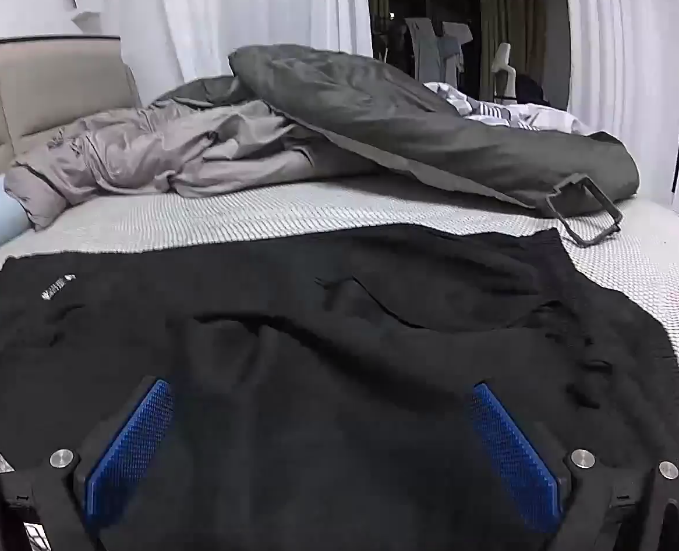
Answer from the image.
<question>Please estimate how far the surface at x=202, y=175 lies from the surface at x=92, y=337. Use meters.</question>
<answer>Just about 0.575 meters.</answer>
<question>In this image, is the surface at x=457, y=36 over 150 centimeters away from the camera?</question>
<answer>yes</answer>
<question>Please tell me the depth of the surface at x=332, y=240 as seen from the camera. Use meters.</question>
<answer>Its depth is about 0.427 meters.</answer>
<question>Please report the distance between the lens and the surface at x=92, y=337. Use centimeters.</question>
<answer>23.4 centimeters or so.</answer>
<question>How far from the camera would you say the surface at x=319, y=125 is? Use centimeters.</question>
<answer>Maybe 70.4 centimeters.</answer>
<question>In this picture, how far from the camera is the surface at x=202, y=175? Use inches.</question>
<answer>I'd say 28.7 inches.</answer>
